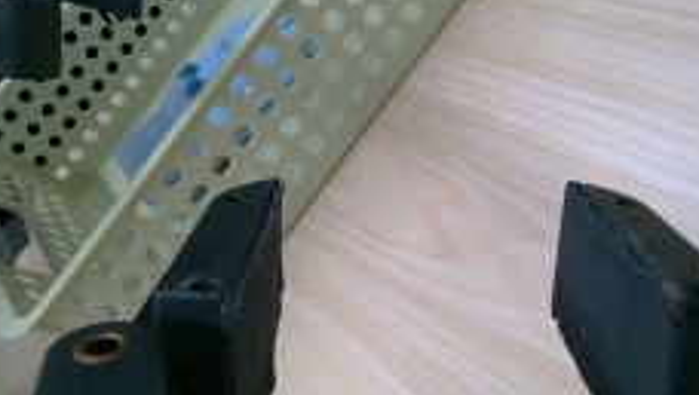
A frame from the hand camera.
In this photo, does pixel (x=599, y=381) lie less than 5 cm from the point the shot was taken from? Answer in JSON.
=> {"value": false}
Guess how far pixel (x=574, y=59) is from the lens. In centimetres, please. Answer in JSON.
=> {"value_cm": 26.1}
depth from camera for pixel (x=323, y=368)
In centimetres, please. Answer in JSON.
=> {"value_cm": 26.5}
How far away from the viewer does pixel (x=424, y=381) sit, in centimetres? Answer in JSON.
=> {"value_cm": 23.6}
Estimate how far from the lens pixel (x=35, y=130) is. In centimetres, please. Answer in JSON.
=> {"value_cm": 41.9}
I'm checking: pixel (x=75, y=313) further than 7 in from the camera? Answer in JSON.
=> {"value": true}
